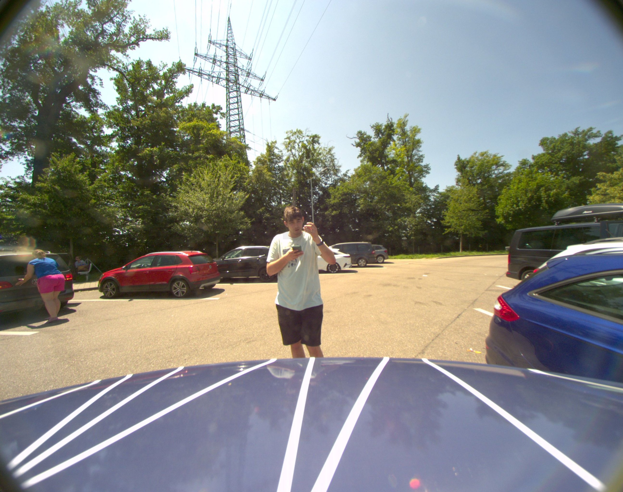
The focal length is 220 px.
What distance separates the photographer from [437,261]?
19.3 metres

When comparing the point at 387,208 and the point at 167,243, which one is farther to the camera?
the point at 387,208

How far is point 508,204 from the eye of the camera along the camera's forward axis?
2589 centimetres

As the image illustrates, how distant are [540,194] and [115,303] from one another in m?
35.7

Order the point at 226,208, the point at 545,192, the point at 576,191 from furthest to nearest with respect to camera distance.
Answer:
the point at 576,191
the point at 545,192
the point at 226,208

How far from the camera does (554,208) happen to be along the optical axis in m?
23.7

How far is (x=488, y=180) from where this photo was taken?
3822 cm

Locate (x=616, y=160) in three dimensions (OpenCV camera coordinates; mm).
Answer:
(19326, -5603, 13906)

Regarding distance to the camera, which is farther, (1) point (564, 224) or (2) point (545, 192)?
(2) point (545, 192)

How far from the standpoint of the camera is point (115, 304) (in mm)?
6927

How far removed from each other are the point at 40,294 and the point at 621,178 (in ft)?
89.1

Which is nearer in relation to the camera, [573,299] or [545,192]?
[573,299]

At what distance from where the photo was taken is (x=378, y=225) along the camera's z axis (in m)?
26.1

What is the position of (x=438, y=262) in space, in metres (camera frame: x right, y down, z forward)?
(10.18, 1.14, 17.69)

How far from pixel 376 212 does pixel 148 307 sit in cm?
2631

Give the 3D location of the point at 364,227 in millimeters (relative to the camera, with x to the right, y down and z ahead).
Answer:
(7233, -2983, 30910)

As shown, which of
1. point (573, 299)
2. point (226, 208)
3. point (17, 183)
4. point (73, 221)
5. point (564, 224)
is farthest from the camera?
point (17, 183)

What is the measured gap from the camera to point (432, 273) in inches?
457

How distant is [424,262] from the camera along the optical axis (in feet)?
59.2

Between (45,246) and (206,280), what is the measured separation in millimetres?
18490

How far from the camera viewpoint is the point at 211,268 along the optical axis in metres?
7.70

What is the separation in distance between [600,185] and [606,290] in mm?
22590

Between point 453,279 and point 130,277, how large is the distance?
12.3 metres
